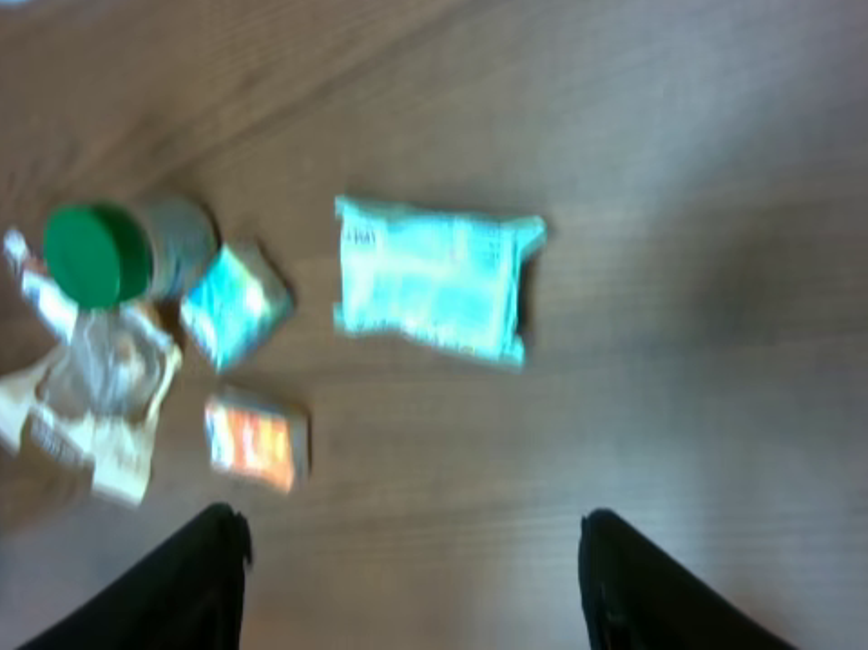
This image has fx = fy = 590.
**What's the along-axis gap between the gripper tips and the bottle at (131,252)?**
~10.1 in.

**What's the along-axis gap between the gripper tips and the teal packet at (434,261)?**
~9.2 in.

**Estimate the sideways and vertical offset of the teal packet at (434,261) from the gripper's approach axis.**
0.1 in right / 1.3 in down.

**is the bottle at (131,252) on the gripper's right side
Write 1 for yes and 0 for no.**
0

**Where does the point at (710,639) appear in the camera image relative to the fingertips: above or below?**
Below.

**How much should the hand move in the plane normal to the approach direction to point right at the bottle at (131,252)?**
6.9 in left / 1.3 in down.

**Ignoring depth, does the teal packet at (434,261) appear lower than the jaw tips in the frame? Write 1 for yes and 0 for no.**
0.

